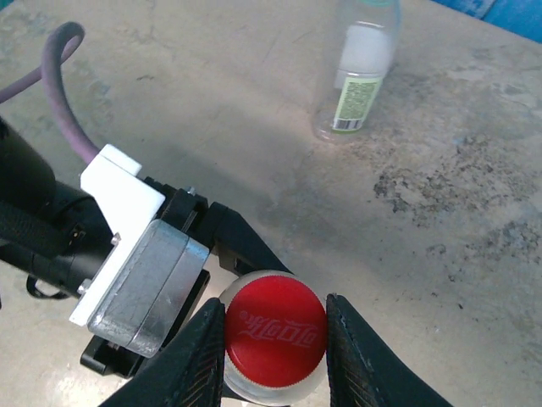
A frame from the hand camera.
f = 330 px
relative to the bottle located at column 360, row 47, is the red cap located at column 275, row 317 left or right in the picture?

left

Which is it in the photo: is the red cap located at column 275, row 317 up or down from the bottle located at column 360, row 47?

down

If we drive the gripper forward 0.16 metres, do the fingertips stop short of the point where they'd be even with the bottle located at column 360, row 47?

Yes.

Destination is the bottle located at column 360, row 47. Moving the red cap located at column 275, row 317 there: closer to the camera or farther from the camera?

farther

